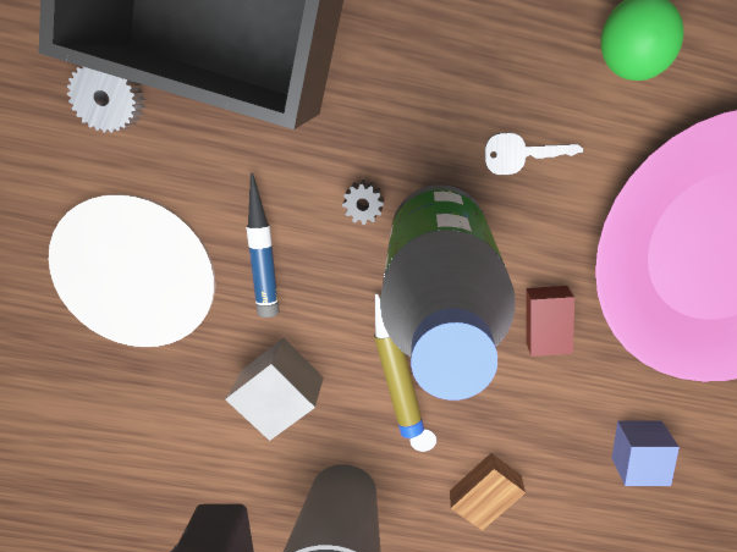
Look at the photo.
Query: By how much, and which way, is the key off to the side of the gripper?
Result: right by 4.1 cm
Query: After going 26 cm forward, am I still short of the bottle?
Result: no
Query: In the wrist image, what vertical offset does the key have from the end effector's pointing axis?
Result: up by 1.2 cm
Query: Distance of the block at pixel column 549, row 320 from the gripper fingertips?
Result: 29.3 cm
